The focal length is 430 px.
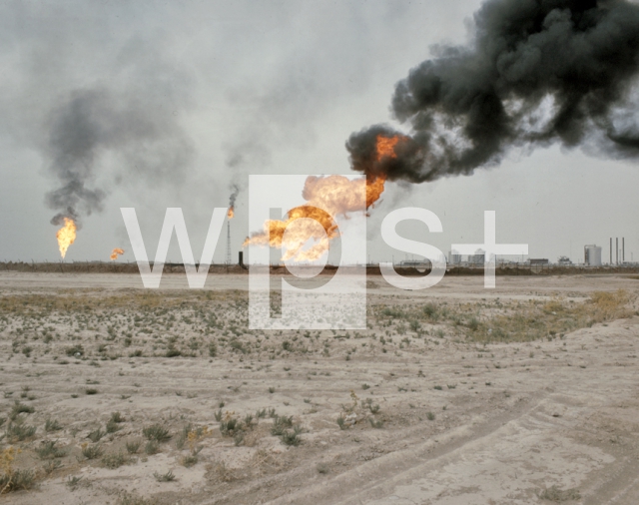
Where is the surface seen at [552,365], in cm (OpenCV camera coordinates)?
(719, 349, 1322)

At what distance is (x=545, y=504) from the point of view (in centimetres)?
528

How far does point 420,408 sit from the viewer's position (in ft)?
29.7

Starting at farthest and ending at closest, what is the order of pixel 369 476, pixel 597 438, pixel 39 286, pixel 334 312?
pixel 39 286, pixel 334 312, pixel 597 438, pixel 369 476

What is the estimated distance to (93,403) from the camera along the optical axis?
9.30m

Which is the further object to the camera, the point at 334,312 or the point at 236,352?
the point at 334,312

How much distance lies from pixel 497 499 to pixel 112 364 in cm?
1173

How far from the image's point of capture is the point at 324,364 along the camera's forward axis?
13.6 metres

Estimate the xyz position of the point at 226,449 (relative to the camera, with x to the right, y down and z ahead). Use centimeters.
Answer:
(-152, 321, 698)

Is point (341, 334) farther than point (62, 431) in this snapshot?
Yes

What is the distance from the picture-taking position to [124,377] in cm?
1171

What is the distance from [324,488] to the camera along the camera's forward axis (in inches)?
224

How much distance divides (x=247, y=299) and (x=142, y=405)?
25.6m

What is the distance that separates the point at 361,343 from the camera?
16.3 meters

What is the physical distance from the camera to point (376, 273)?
248 feet

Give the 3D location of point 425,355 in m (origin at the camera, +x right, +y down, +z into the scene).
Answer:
(3.75, 3.65, 15.14)

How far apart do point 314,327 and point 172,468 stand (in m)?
13.7

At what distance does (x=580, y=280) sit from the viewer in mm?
64375

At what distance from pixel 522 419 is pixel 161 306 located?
82.1 feet

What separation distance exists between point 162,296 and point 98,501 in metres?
33.1

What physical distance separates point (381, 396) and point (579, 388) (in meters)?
4.91

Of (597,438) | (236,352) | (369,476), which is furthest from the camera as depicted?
(236,352)

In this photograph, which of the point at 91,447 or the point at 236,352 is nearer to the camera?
the point at 91,447
